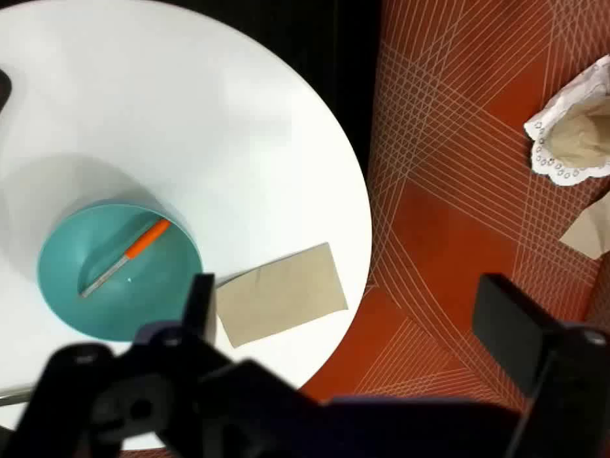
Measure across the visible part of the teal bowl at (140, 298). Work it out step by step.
Actual span ~ 15.8 cm
Edge pixels: (89, 334), (144, 208)
Apparent span = sqrt((144 - 89)**2 + (334 - 208)**2) = 137 px
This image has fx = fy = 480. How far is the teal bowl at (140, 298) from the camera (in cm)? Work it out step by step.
Distance from the camera = focal length * actual span / apparent span = 480 * 15.8 / 137 = 55.4 cm
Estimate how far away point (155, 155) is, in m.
0.525
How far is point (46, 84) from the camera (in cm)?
47.4
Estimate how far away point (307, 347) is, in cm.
68.1
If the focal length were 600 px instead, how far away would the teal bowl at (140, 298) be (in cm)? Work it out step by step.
Distance from the camera = focal length * actual span / apparent span = 600 * 15.8 / 137 = 69.2 cm
